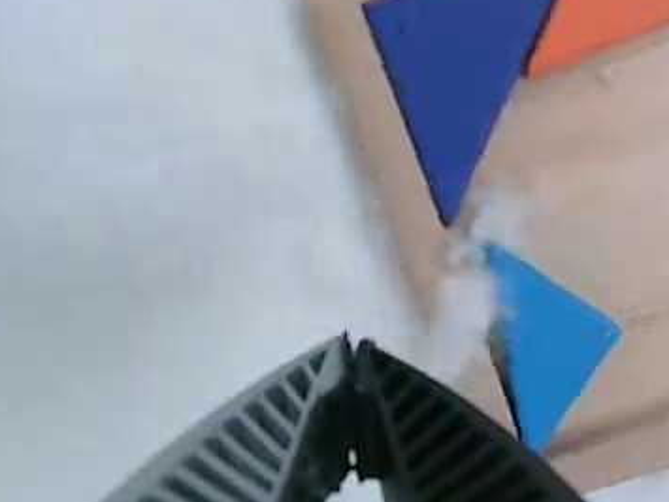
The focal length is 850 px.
Seen from the camera, which is farther off, the point at column 31, row 246 or the dark blue triangle at column 460, row 46?
Answer:
The point at column 31, row 246
Seen from the camera, which is farther off, the point at column 178, row 423 or the point at column 289, row 487?
Answer:
The point at column 178, row 423
Let me know the depth of the small light blue triangle at column 551, row 334. Roughly is fine.
Answer:
Approx. 0.18 m
How far away from the viewer does the point at column 279, row 214 sit? Roughly is fine.
Answer:
Approx. 0.18 m
how far away is the small light blue triangle at column 551, row 334 from the dark blue triangle at column 460, row 46
Roughly is fine.
Answer:
Approx. 0.06 m
How far from the camera would you say the point at column 536, row 278 is? Roughly is fine.
Answer:
Approx. 0.17 m
Distance of the point at column 389, row 167 from the lens? Roughly is fine.
Answer:
Approx. 0.17 m
